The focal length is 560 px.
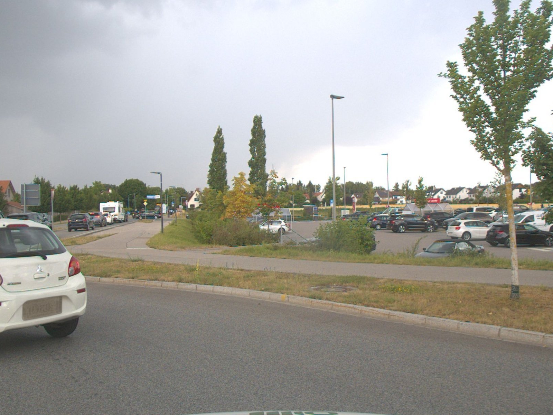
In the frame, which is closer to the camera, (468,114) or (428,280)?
(468,114)

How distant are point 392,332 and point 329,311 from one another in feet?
6.19

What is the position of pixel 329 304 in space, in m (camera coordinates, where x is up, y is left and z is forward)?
(-1.52, -0.86, 9.21)

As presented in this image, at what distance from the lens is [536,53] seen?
8534mm

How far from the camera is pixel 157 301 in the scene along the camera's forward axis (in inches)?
405

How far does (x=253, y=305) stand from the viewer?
961cm

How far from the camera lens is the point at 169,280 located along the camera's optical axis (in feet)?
41.4

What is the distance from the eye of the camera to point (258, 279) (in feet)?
40.4

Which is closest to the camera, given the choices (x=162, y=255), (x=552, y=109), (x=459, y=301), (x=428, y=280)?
(x=459, y=301)

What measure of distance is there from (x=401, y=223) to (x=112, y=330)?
154 feet

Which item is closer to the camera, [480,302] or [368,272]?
[480,302]

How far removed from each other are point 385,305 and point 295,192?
21705 mm

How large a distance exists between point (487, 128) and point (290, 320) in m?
4.57

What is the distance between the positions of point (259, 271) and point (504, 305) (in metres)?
6.44

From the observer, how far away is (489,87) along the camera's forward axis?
9088 millimetres

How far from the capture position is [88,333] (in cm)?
686

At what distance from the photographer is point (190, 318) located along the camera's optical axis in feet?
27.3

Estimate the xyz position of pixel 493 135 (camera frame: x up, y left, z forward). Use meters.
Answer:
(1.11, -3.52, 9.14)

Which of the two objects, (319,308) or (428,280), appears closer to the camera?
(319,308)

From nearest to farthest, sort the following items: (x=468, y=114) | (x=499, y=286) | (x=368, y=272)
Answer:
(x=468, y=114)
(x=499, y=286)
(x=368, y=272)

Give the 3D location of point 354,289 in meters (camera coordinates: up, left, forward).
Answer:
(-1.53, -1.51, 10.94)

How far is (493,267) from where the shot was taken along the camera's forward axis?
1382 cm

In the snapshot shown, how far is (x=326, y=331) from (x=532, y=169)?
13597 mm
